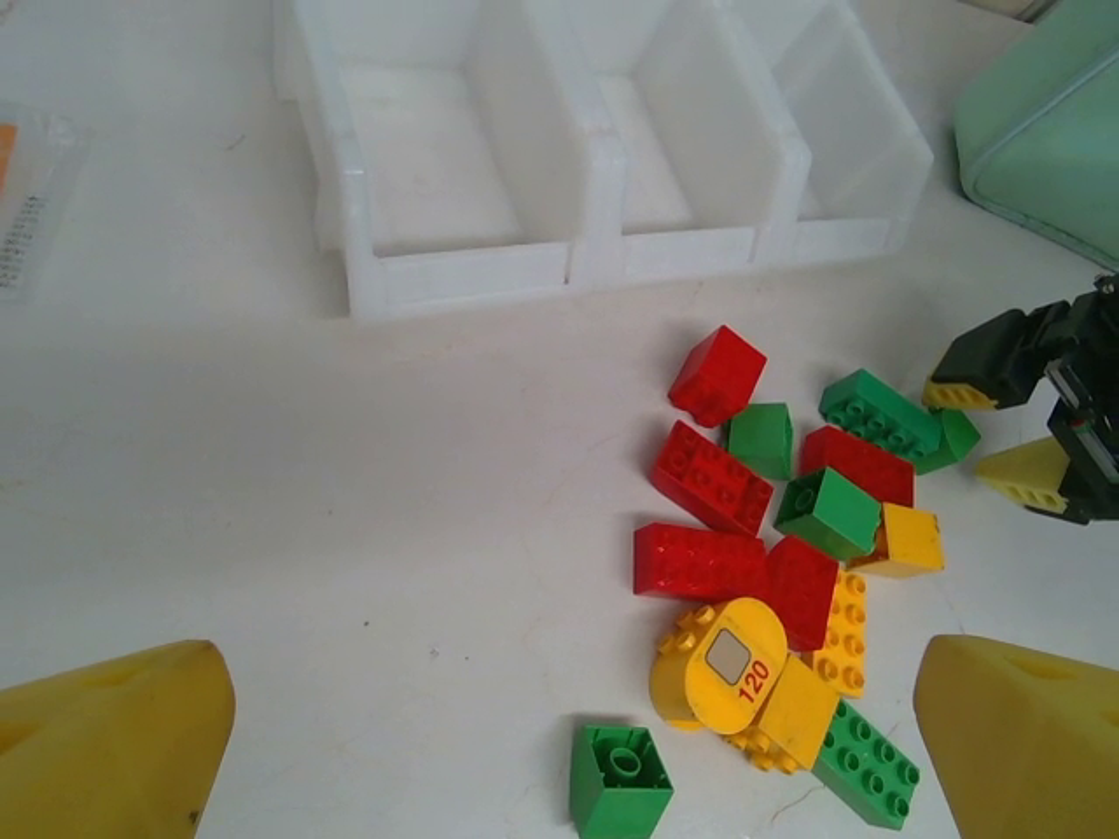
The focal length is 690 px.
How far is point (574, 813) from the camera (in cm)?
27.7
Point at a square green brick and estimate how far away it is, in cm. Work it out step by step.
Pixel: (619, 778)
Edges: (570, 782), (668, 782)
Span in the image = 668 − 570 = 98 px
Real span ≈ 4.0 cm
Depth = focal length × real span / span in the image = 690 × 4.0 / 98 = 28.2 cm
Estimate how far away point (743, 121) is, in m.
0.380
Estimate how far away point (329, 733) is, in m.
0.259
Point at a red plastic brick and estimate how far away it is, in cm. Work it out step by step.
Pixel: (712, 388)
Edges: (692, 413), (746, 341)
Span in the image = √((746 − 692)² + (413 − 341)²) = 90 px
Real span ≈ 4.8 cm
Depth = focal length × real span / span in the image = 690 × 4.8 / 90 = 36.8 cm
